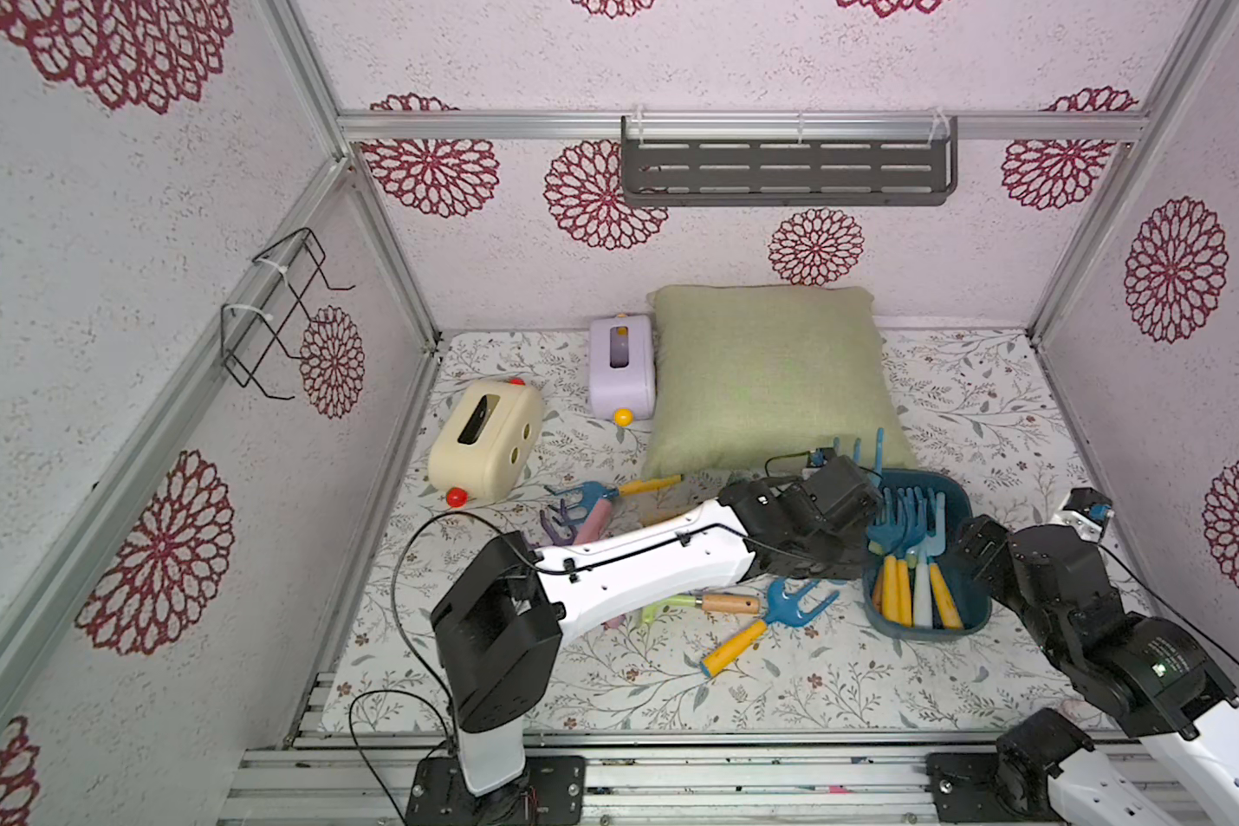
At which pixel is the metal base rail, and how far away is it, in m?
(833, 795), 0.762 m
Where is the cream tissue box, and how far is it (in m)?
(487, 443), 0.959 m
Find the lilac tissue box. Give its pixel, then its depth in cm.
(622, 344), 108.5 cm
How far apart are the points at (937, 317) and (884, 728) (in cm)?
77.4
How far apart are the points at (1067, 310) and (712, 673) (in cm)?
92.2
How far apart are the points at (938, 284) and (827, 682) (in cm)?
75.2
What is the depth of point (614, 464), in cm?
105.5
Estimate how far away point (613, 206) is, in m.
1.080
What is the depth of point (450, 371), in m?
1.185
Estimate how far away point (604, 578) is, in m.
0.482
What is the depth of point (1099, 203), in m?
1.055
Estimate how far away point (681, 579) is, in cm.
52.6
